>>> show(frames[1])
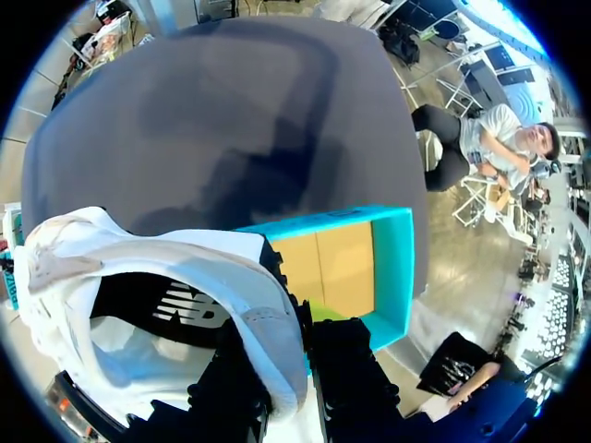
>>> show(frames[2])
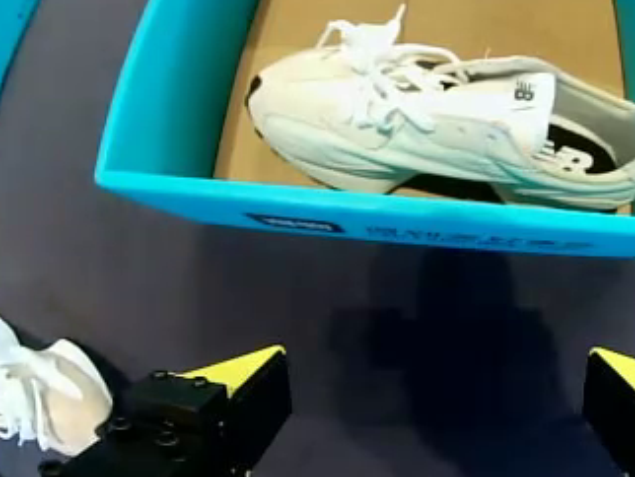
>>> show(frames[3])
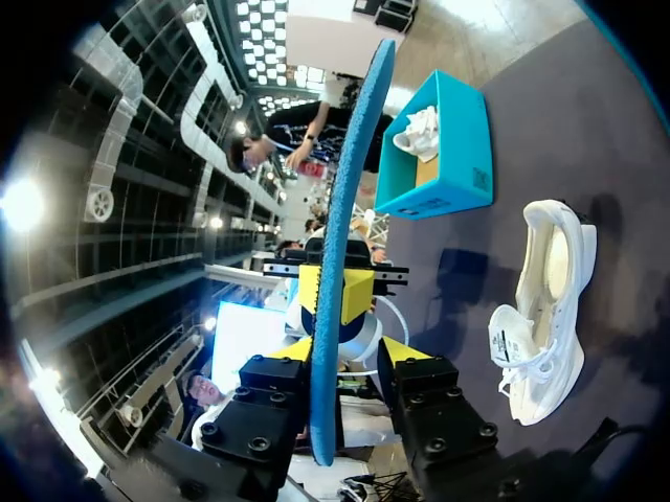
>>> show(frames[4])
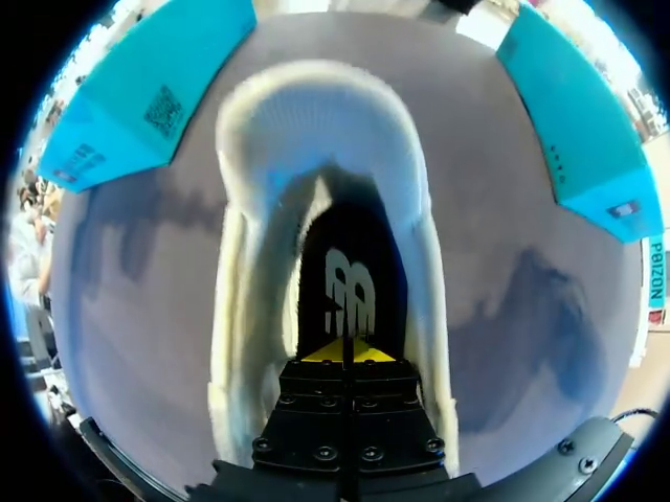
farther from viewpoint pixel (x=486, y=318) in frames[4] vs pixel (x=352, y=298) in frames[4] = pixel (x=486, y=318) in frames[4]
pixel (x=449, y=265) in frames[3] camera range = 19.3 inches
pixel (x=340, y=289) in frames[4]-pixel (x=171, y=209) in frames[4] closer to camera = pixel (x=340, y=289) in frames[4]
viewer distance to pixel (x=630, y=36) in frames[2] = 10.3 inches
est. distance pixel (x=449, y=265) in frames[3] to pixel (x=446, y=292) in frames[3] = 2.6 inches
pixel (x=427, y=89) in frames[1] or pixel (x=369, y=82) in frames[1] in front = pixel (x=369, y=82) in frames[1]
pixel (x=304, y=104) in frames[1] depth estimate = 15.3 inches
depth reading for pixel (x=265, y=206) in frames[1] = 15.6 inches
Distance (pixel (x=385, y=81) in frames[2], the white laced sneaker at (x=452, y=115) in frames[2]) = 1.8 inches
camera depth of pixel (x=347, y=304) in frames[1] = 18.0 inches
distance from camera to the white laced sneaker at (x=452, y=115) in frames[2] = 8.0 inches
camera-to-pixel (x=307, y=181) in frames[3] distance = 273.7 inches
